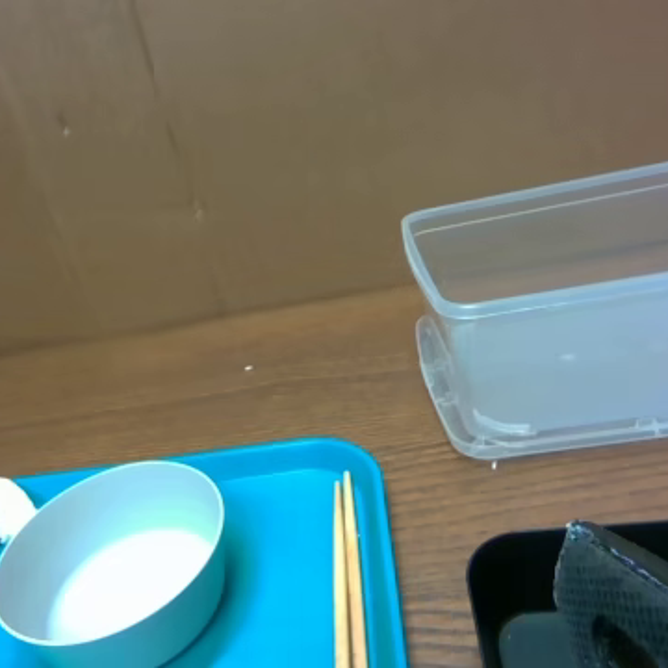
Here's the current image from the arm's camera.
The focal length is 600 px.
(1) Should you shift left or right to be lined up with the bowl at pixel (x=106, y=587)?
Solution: left
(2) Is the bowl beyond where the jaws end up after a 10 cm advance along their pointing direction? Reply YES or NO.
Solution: YES
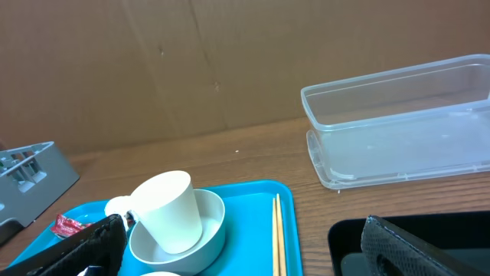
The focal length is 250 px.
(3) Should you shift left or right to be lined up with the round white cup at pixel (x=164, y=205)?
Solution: left
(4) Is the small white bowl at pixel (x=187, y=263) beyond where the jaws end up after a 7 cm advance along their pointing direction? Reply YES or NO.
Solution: YES
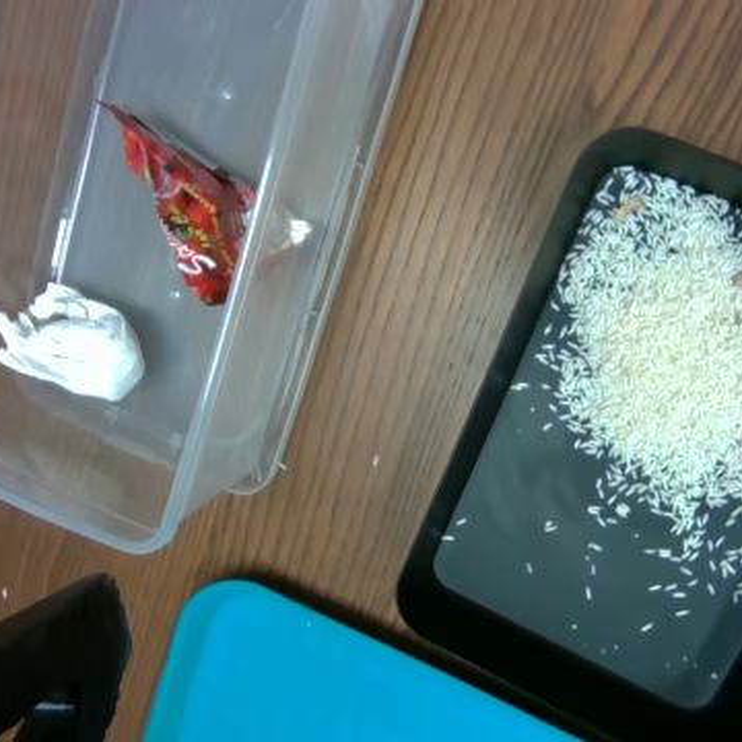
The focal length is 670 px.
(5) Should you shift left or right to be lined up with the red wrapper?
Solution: left
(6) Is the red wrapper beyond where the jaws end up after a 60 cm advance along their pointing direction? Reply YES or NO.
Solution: NO
